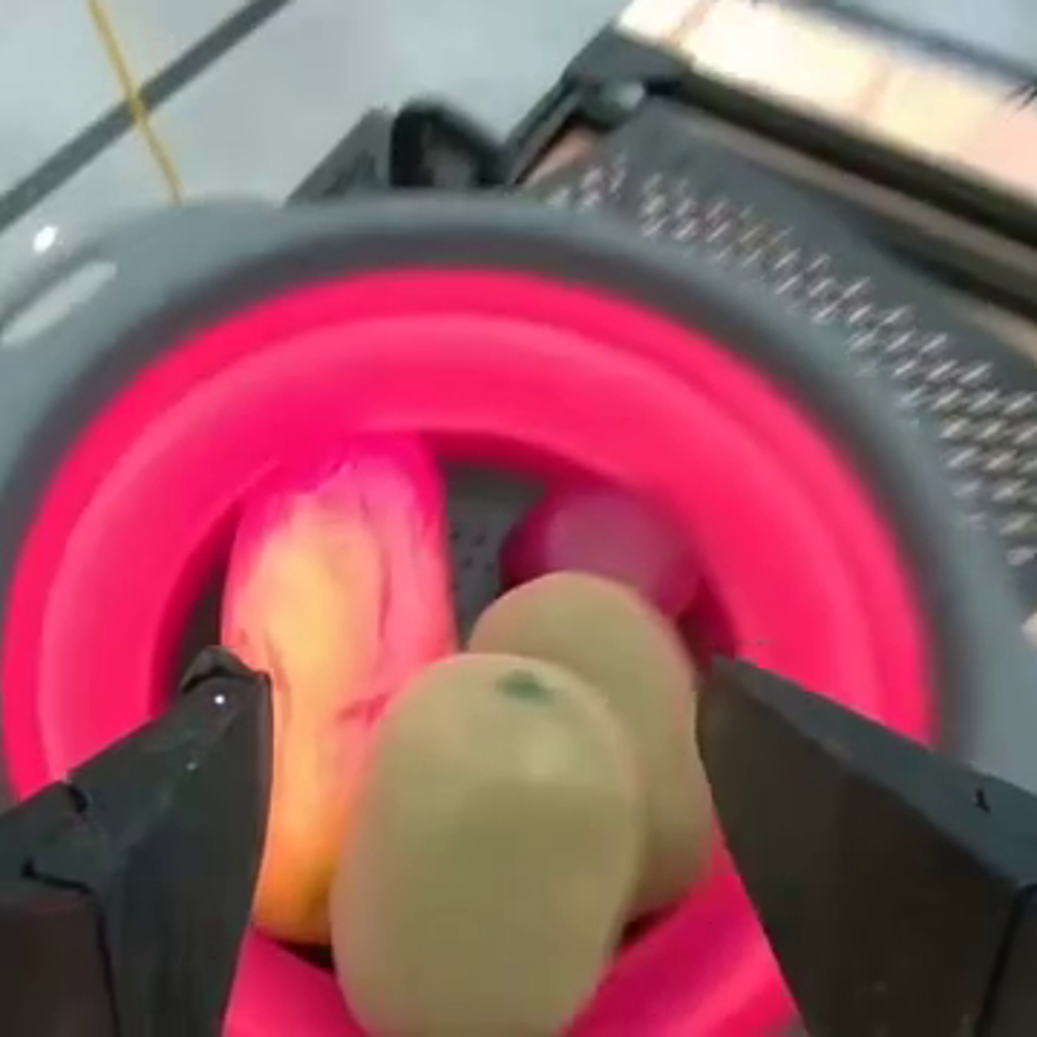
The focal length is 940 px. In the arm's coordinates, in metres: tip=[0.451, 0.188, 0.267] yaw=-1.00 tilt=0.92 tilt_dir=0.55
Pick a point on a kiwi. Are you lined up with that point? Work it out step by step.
Kiwi: pixel (571, 620)
Spot straight below the gripper: (460, 775)
Error right in the picture ≈ 0.025 m
Error up in the picture ≈ 0.039 m
Picture right, in the arm's axes = (cos(yaw), sin(yaw)) = (cos(-1.00), sin(-1.00)) = (0.540, -0.841)
Picture up, in the arm's axes = (-sin(yaw), cos(yaw)) = (0.841, 0.540)
Move = error right × picture right + error up × picture up = 0.025 × (0.540, -0.841) + 0.039 × (0.841, 0.540) = (0.046, 0.000) m
New position = tip + move = (0.451, 0.188) + (0.046, 0.000) = (0.497, 0.188) m
Distance to move = √(0.046² + 0.000²) = 0.046 m
Lined up (within 0.02 m)? 0.046 ≥ 0.02, so no
